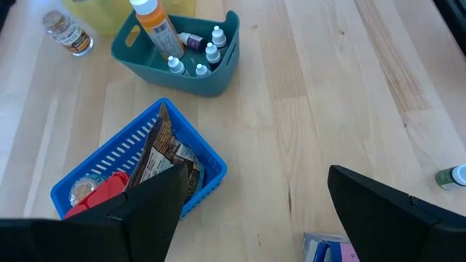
Which way, right or left in the camera's view, would the spice jar @ <67, 32> move if kicked on the side turned toward the small jar @ <450, 177>? Answer: left
Which side of the small jar @ <450, 177>, left or right in the image, would need padding to protect it from a sideways knock against the spice jar @ <67, 32>? Answer: left
Is the claim 'the blue basket @ <115, 157> is not on the right side of the photo' correct? Answer: yes
